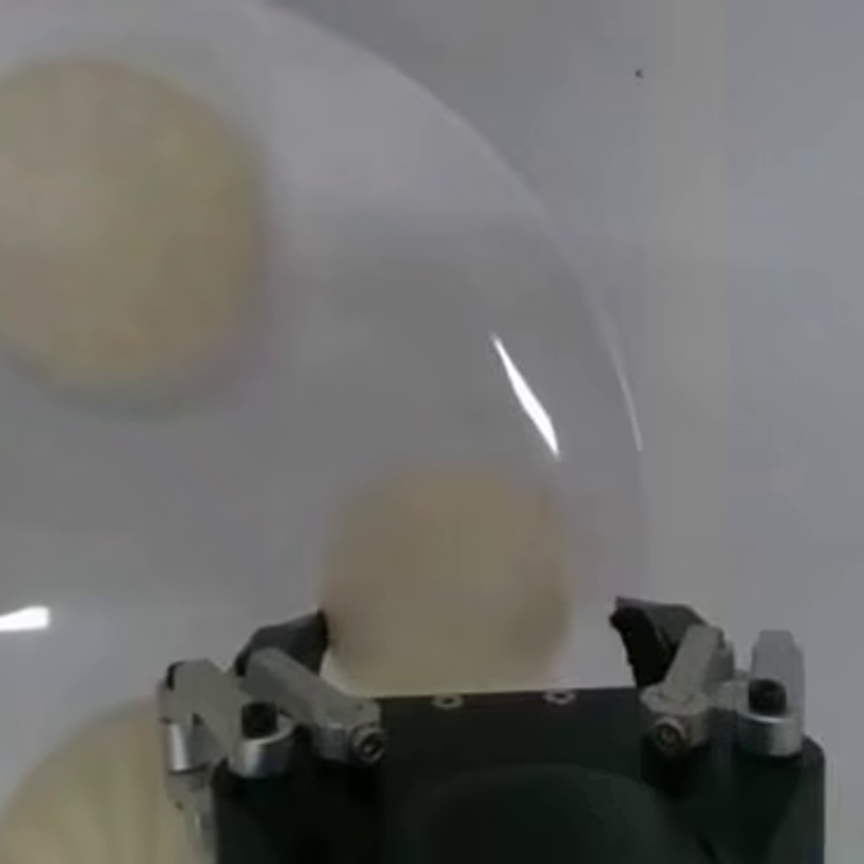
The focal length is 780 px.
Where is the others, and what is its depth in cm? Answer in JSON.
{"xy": [104, 224], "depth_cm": 21.8}
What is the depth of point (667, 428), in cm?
30.4
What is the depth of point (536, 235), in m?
0.276
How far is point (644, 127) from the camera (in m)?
0.305
